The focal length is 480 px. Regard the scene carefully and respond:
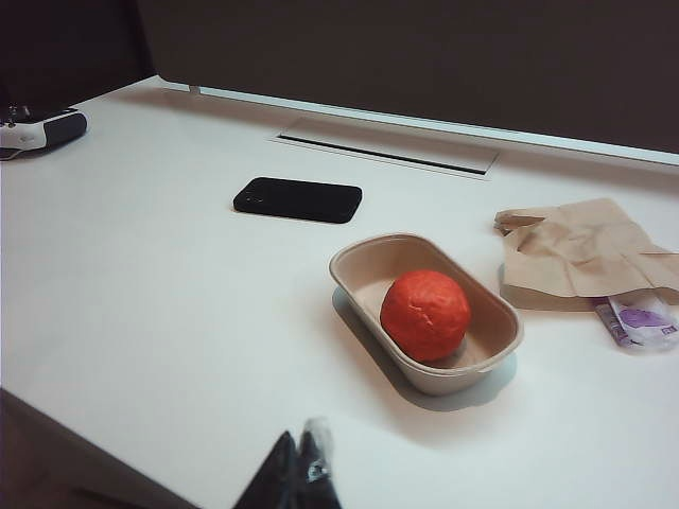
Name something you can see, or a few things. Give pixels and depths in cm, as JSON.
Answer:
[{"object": "paper lunchbox", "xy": [355, 266], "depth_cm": 48.3}, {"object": "orange", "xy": [424, 314], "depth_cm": 37.7}]

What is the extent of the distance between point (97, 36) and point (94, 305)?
2.974 m

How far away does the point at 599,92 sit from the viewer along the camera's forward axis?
2.234ft

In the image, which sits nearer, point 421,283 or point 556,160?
point 421,283

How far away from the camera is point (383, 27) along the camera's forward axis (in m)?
0.769

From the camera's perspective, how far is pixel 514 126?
2.519 ft

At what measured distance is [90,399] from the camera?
400 mm

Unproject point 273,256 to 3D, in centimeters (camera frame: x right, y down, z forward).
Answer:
(-8.4, 0.4, 55.8)

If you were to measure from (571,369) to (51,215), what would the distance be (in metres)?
0.655

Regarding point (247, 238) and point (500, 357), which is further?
point (247, 238)

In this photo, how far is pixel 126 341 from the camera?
1.485 feet

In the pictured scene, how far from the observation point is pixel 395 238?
1.623 ft

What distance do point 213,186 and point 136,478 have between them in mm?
449

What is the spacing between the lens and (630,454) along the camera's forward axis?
34.3 cm

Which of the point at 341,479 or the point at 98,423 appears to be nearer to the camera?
the point at 341,479

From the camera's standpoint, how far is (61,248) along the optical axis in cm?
58.8

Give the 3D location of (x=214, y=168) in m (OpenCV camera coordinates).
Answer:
(-0.206, -0.134, 0.761)

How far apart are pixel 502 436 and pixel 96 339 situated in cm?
36.8
